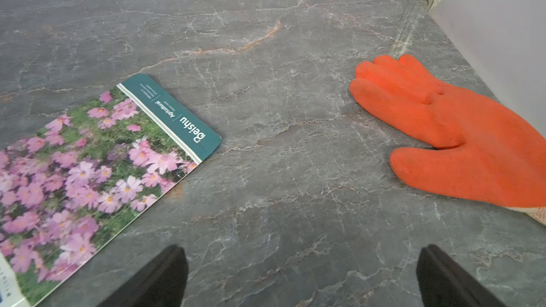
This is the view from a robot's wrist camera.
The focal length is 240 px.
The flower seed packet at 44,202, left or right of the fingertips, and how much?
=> About 16.2 cm to the left, I think.
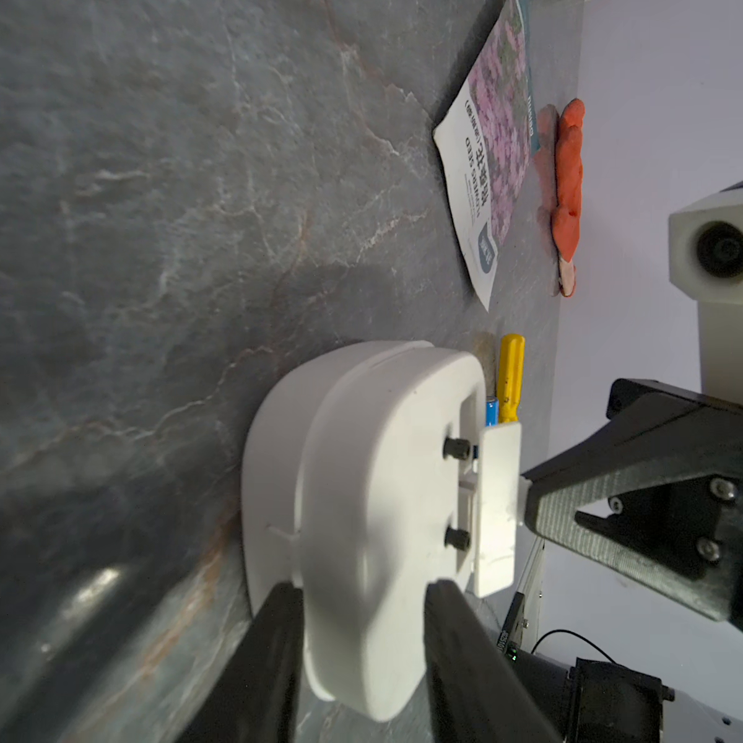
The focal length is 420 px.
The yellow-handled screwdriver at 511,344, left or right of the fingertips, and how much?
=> About 11.1 cm to the right, I think.
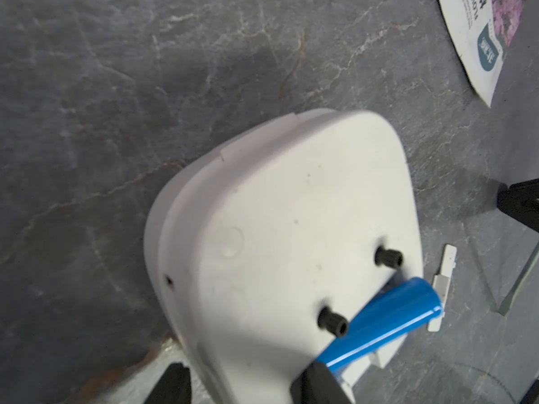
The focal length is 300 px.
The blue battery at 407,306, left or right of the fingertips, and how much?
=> About 5.4 cm to the right, I think.
